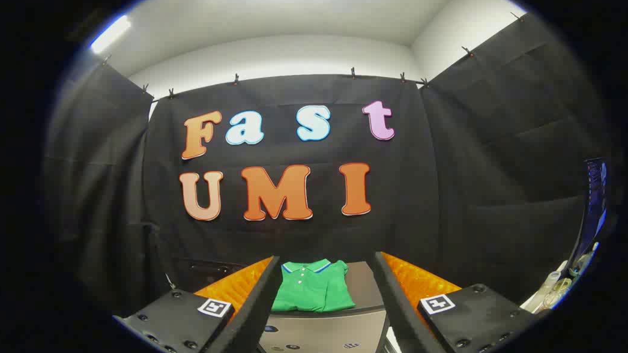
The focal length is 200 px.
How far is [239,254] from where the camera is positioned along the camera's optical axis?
1039 mm

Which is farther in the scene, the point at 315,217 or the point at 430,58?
the point at 430,58

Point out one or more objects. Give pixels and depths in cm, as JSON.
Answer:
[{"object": "folded green polo shirt", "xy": [312, 286], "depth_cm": 39.9}, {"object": "washing machine", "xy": [368, 285], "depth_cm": 44.9}]

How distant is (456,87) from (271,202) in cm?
160.2

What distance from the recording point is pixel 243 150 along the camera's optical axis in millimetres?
1175

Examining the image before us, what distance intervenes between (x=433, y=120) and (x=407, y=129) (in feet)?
0.823

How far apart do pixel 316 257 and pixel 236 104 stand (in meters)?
1.297

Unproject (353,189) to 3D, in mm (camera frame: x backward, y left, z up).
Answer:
(-1167, -240, -89)

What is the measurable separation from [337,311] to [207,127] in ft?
4.598

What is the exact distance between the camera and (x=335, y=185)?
1160 mm

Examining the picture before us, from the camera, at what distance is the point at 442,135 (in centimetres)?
117.4

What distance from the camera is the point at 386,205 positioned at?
117.0cm

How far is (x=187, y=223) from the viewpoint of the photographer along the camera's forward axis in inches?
42.03

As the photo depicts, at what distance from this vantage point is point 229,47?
2084 mm

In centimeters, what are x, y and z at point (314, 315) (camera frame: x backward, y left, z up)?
(-30.1, 0.6, -32.0)

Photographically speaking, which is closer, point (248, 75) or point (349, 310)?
point (349, 310)

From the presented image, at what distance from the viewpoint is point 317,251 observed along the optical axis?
106.9 centimetres
